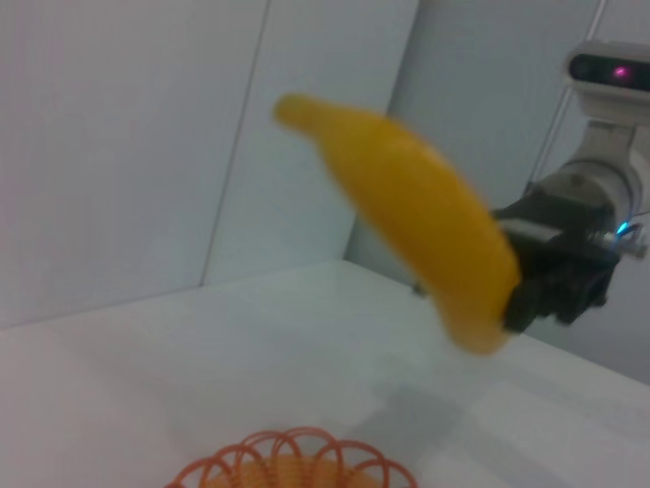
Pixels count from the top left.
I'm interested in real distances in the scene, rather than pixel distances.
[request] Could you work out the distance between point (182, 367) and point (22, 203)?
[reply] Just about 18.4 cm.
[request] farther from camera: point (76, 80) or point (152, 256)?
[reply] It would be point (152, 256).
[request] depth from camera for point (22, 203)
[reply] I'd estimate 48.5 cm.
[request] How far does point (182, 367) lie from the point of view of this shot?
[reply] 53.5 cm from the camera.
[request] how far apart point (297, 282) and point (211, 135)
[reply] The distance is about 28.0 cm.
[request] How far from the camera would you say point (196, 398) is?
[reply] That's 49.4 cm.
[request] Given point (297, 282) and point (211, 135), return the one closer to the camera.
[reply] It looks like point (211, 135) is nearer.
